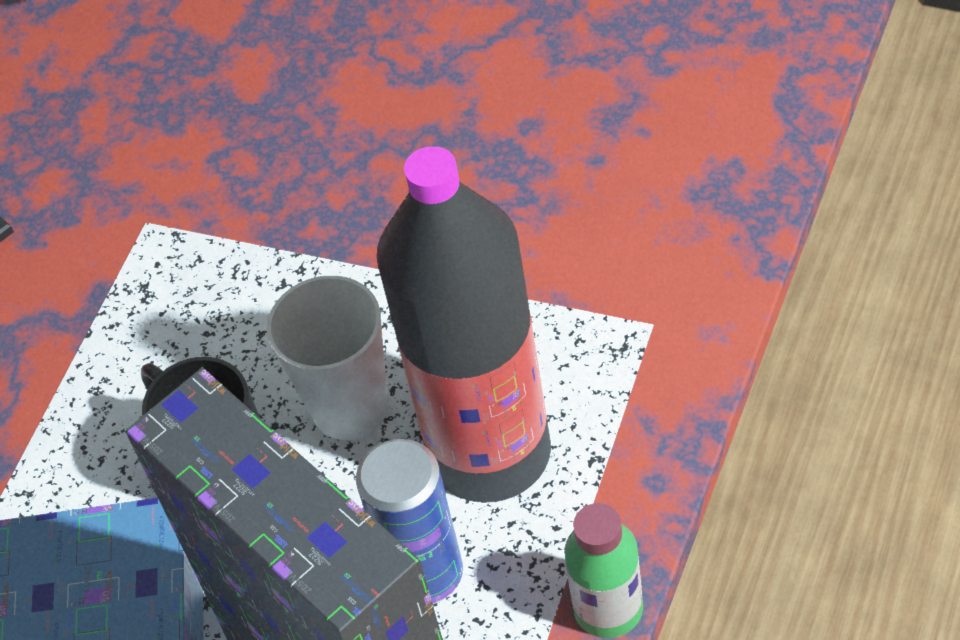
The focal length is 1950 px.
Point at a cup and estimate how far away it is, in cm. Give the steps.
Position in the image: (329, 337)
Endpoints: (320, 276), (333, 437)
Apparent span = sqrt((333 - 320)**2 + (437 - 276)**2) = 162 px
Physical span ~ 12.0 cm
Distance = focal length * physical span / apparent span = 1950 * 12.0 / 162 = 144.4 cm
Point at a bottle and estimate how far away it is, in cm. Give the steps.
Position in the image: (465, 332)
Endpoints: (396, 335), (530, 313)
Apparent span = sqrt((530 - 396)**2 + (335 - 313)**2) = 136 px
Physical span ~ 8.6 cm
Distance = focal length * physical span / apparent span = 1950 * 8.6 / 136 = 123.3 cm
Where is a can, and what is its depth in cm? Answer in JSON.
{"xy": [413, 508], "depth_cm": 120.8}
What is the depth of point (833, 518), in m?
2.103
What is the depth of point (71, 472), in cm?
140.9
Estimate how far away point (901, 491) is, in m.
2.113
